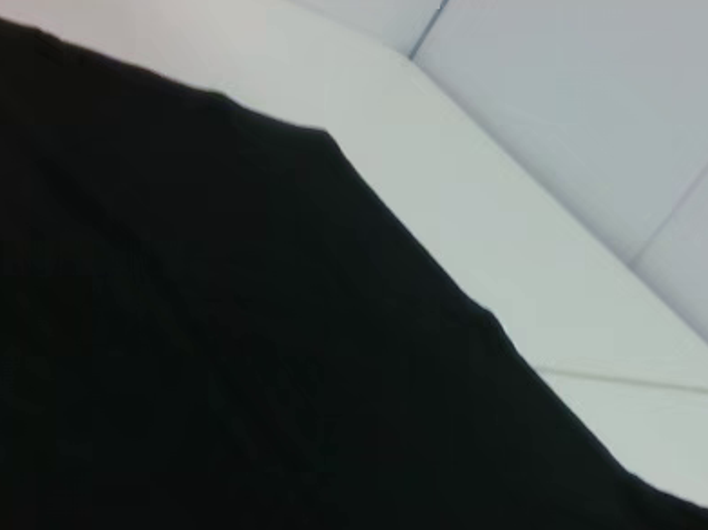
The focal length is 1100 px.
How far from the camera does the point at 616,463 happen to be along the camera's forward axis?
2.051 ft

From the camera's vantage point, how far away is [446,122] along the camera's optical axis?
1120 millimetres

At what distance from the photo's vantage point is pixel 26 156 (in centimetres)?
52.9

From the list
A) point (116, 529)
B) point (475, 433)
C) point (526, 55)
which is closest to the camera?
point (116, 529)

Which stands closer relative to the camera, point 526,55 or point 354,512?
point 354,512

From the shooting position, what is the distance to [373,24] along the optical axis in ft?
4.009

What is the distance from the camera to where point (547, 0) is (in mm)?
1166

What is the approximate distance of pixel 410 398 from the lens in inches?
21.51

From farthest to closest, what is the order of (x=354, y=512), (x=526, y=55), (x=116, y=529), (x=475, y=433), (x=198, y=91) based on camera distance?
(x=526, y=55)
(x=198, y=91)
(x=475, y=433)
(x=354, y=512)
(x=116, y=529)

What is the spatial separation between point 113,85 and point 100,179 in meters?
0.128

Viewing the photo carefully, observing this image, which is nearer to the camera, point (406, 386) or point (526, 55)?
point (406, 386)

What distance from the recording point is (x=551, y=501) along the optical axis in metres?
0.539

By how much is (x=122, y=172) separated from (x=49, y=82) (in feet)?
0.268

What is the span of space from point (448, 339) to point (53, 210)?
238mm

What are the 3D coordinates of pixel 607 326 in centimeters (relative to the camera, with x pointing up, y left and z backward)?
(-4.8, -20.0, -86.0)

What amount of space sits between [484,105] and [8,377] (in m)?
0.888

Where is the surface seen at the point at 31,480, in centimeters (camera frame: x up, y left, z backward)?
(-6.7, 9.9, -34.7)

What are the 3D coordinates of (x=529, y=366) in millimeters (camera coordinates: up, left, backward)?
(-62, -108, -671)

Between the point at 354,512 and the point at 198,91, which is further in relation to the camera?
the point at 198,91

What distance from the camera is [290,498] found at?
16.47 inches

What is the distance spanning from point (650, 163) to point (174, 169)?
59.5cm

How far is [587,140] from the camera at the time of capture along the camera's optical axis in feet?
3.661

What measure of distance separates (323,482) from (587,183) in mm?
735
